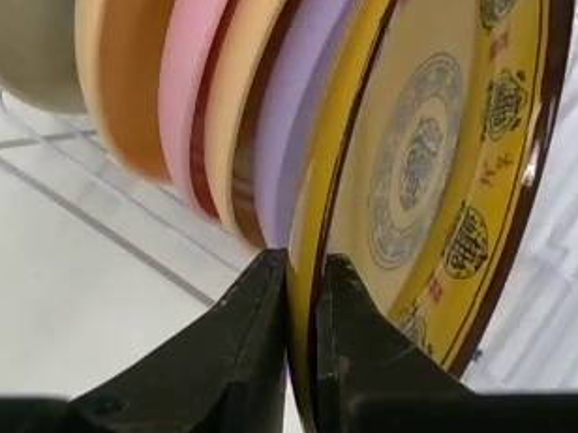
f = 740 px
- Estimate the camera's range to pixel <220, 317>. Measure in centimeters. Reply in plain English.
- The estimated depth of pixel <220, 317> from the camera is 10.7 centimeters.
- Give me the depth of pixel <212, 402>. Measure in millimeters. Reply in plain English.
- Pixel <212, 402> lies at roughly 77 millimeters from the camera.
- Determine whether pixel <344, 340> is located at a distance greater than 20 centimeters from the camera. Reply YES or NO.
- NO
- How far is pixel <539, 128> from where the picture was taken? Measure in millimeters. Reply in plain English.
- Pixel <539, 128> sits 224 millimeters from the camera.
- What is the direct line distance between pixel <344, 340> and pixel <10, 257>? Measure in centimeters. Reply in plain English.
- The 3D distance between pixel <344, 340> and pixel <10, 257> comes to 40.7 centimeters.
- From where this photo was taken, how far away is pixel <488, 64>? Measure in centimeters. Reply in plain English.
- The camera sees pixel <488, 64> at a depth of 20.9 centimeters.
